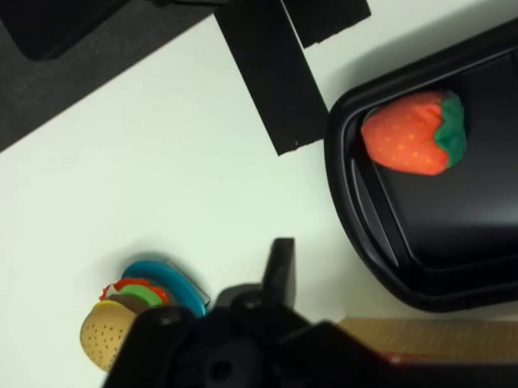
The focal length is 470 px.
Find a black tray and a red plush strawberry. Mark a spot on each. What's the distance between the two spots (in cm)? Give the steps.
Black tray: pixel (481, 211), depth ≈ 29.9 cm
Red plush strawberry: pixel (414, 133), depth ≈ 24.7 cm
Offset across the image ≈ 6.7 cm
Depth offset = 29.9 − 24.7 = 5.2 cm
Straight-line distance = √(offset across the image² + depth offset²) = √(6.7² + 5.2²) = 8.5 cm
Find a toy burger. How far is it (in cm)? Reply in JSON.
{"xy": [109, 333], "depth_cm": 38.2}
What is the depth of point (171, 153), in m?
0.38
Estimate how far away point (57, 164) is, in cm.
42.9
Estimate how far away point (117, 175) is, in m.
0.41
